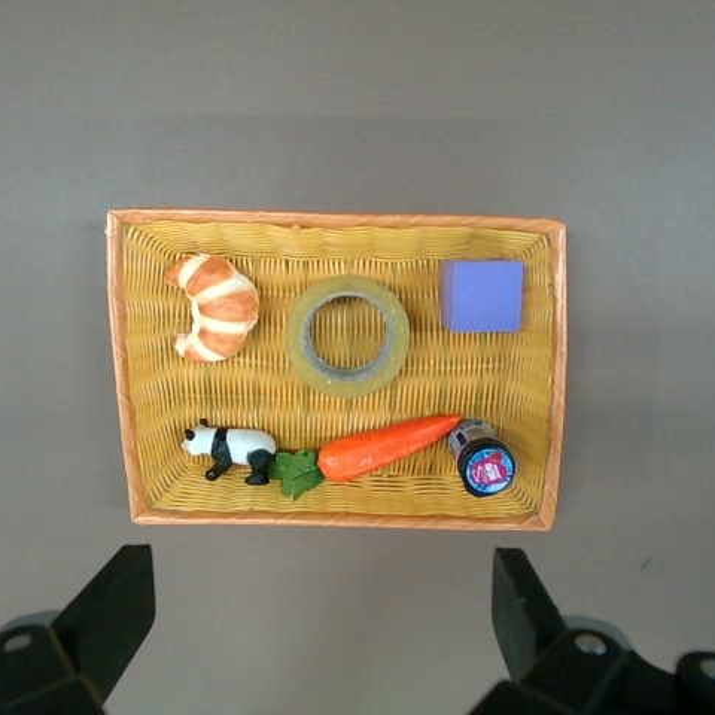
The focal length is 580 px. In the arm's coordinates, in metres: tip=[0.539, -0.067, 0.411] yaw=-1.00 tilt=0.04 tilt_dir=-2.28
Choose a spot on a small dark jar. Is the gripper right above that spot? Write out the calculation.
Small dark jar: at (480, 456)
Spot straight below the gripper: (343, 380)
Error right in the image: about 0.117 m
Error up in the image: about -0.063 m
Image right, in the arm's axes = (cos(yaw), sin(yaw)) = (cos(-1.00), sin(-1.00)) = (0.540, -0.841)
Image up, in the arm's axes = (-sin(yaw), cos(yaw)) = (0.841, 0.540)
Move = error right * image right + error up * image up = 0.117 * (0.540, -0.841) + (-0.063) * (0.841, 0.540) = (0.010, -0.132) m
New position = tip + move = (0.539, -0.067) + (0.010, -0.132) = (0.549, -0.199) m
Length of the move = sqrt(0.010^2 + (-0.132)^2) = 0.132 m
Lined up (within 0.02 m)? 0.132 >= 0.02, so no
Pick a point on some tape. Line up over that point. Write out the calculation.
Tape: at (349, 335)
Spot straight below the gripper: (343, 380)
Error right in the image: about 0.005 m
Error up in the image: about 0.037 m
Image right, in the arm's axes = (cos(yaw), sin(yaw)) = (cos(-1.00), sin(-1.00)) = (0.540, -0.841)
Image up, in the arm's axes = (-sin(yaw), cos(yaw)) = (0.841, 0.540)
Move = error right * image right + error up * image up = 0.005 * (0.540, -0.841) + 0.037 * (0.841, 0.540) = (0.034, 0.016) m
New position = tip + move = (0.539, -0.067) + (0.034, 0.016) = (0.573, -0.051) m
Length of the move = sqrt(0.034^2 + 0.016^2) = 0.038 m
Lined up already (within 0.02 m)? 0.038 >= 0.02, so no
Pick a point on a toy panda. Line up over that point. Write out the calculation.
Toy panda: at (230, 446)
Spot straight below the gripper: (343, 380)
Error right in the image: about -0.111 m
Error up in the image: about -0.065 m
Image right, in the arm's axes = (cos(yaw), sin(yaw)) = (cos(-1.00), sin(-1.00)) = (0.540, -0.841)
Image up, in the arm's axes = (-sin(yaw), cos(yaw)) = (0.841, 0.540)
Move = error right * image right + error up * image up = -0.111 * (0.540, -0.841) + (-0.065) * (0.841, 0.540) = (-0.115, 0.058) m
New position = tip + move = (0.539, -0.067) + (-0.115, 0.058) = (0.424, -0.009) m
Length of the move = sqrt((-0.115)^2 + 0.058^2) = 0.129 m
Lined up already (within 0.02 m)? 0.129 >= 0.02, so no
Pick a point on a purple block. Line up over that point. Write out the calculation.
Purple block: at (483, 295)
Spot straight below the gripper: (343, 380)
Error right in the image: about 0.122 m
Error up in the image: about 0.075 m
Image right, in the arm's axes = (cos(yaw), sin(yaw)) = (cos(-1.00), sin(-1.00)) = (0.540, -0.841)
Image up, in the arm's axes = (-sin(yaw), cos(yaw)) = (0.841, 0.540)
Move = error right * image right + error up * image up = 0.122 * (0.540, -0.841) + 0.075 * (0.841, 0.540) = (0.129, -0.062) m
New position = tip + move = (0.539, -0.067) + (0.129, -0.062) = (0.668, -0.129) m
Length of the move = sqrt(0.129^2 + (-0.062)^2) = 0.143 m
Lined up already (within 0.02 m)? 0.143 >= 0.02, so no
